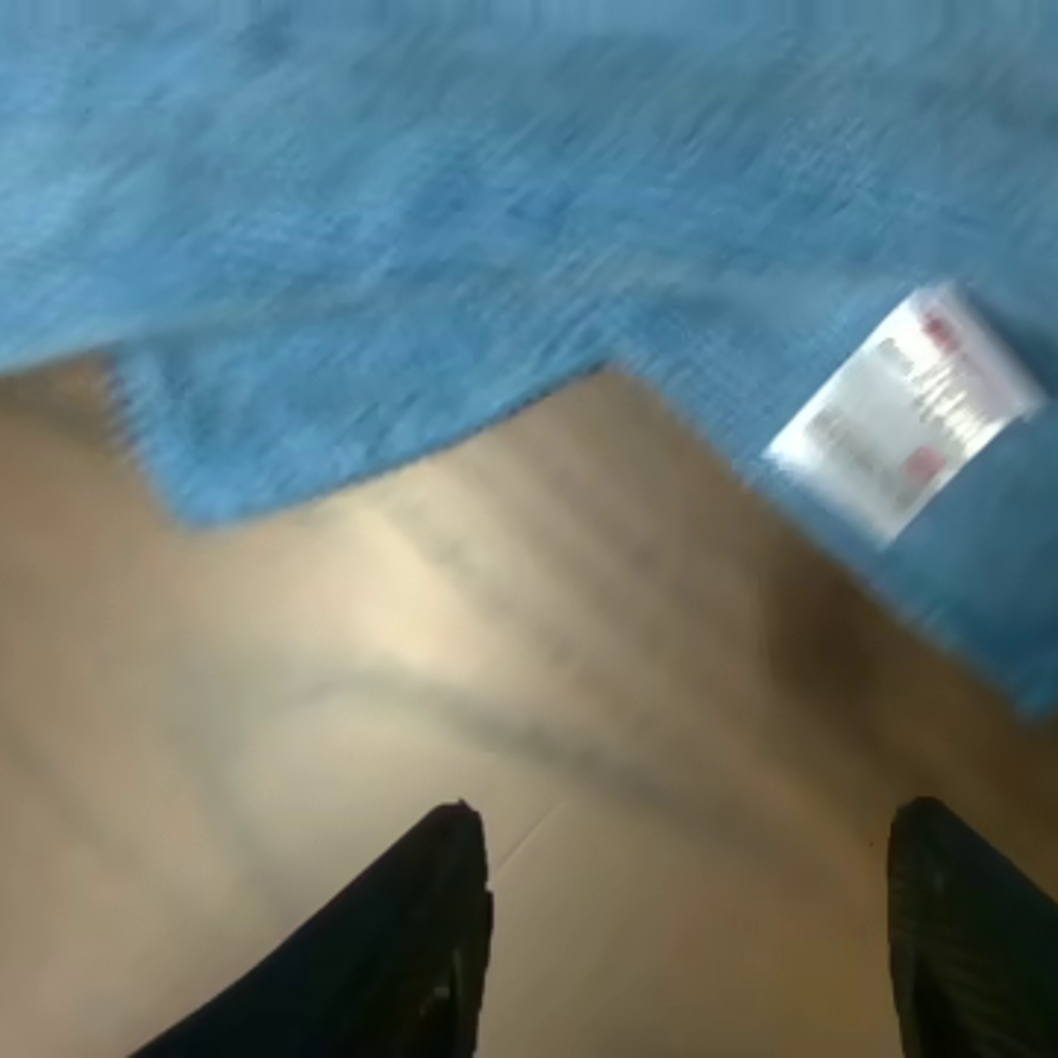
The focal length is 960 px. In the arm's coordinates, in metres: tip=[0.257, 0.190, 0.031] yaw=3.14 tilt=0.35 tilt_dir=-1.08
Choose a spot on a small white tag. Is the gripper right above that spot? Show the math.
Small white tag: pixel (930, 386)
Where the gripper would land: (729, 730)
Error right in the picture ≈ 0.026 m
Error up in the picture ≈ 0.049 m
Picture right, in the arm's axes = (cos(yaw), sin(yaw)) = (cos(3.14), sin(3.14)) = (-1.000, 0.002)
Picture up, in the arm's axes = (-sin(yaw), cos(yaw)) = (-0.002, -1.000)
Move = error right · picture right + error up · picture up = 0.026 · (-1.000, 0.002) + 0.049 · (-0.002, -1.000) = (-0.026, -0.049) m
Goal = tip + move = (0.257, 0.190) + (-0.026, -0.049) = (0.231, 0.141) m
Length of the move = √((-0.026)² + (-0.049)²) = 0.055 m
Lined up (within 0.02 m)? 0.055 ≥ 0.02, so no
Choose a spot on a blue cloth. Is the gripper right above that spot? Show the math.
Blue cloth: pixel (374, 210)
Where the gripper would land: (729, 730)
Error right in the picture ≈ -0.051 m
Error up in the picture ≈ 0.074 m
Picture right, in the arm's axes = (cos(yaw), sin(yaw)) = (cos(3.14), sin(3.14)) = (-1.000, 0.002)
Picture up, in the arm's axes = (-sin(yaw), cos(yaw)) = (-0.002, -1.000)
Move = error right · picture right + error up · picture up = -0.051 · (-1.000, 0.002) + 0.074 · (-0.002, -1.000) = (0.051, -0.074) m
Goal = tip + move = (0.257, 0.190) + (0.051, -0.074) = (0.308, 0.116) m
Length of the move = √(0.051² + (-0.074)²) = 0.090 m
Lined up (within 0.02 m)? 0.090 ≥ 0.02, so no
